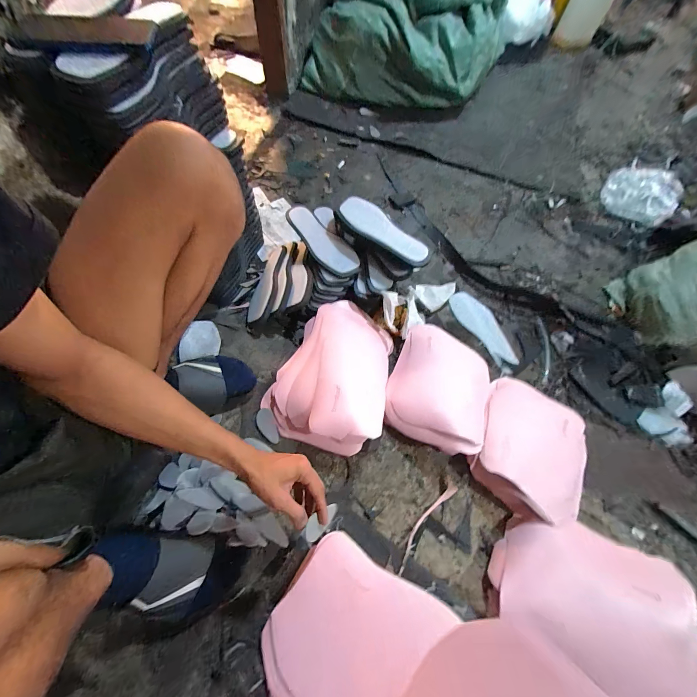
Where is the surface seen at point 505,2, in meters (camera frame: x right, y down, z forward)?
(0.539, -1.188, 1.032)

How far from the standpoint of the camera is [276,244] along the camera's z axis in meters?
0.85

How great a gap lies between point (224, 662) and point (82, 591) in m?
0.26

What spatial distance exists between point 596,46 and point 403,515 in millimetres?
2215

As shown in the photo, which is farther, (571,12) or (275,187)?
(571,12)

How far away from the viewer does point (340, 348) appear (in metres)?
0.63

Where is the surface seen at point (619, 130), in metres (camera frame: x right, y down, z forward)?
(1.046, -0.843, 1.160)

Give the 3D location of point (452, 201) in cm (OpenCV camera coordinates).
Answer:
(32.9, -46.7, 95.3)

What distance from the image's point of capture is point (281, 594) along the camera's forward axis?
1.494ft

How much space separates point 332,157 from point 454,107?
542 millimetres

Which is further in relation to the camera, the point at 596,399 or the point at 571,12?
the point at 571,12

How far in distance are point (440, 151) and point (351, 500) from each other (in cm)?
113.8

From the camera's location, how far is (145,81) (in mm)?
383

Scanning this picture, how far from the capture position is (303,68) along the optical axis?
1.08 meters

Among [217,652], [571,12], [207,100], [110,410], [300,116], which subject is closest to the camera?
[110,410]

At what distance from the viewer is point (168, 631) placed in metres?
0.43

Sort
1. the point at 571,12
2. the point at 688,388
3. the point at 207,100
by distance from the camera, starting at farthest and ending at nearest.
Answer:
the point at 571,12, the point at 688,388, the point at 207,100

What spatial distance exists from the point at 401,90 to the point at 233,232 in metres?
1.15

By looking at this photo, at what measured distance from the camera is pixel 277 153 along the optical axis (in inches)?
40.96

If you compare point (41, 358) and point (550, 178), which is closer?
point (41, 358)

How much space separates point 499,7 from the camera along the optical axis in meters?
1.05

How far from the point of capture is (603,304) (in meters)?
0.80

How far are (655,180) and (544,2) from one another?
91.8 centimetres
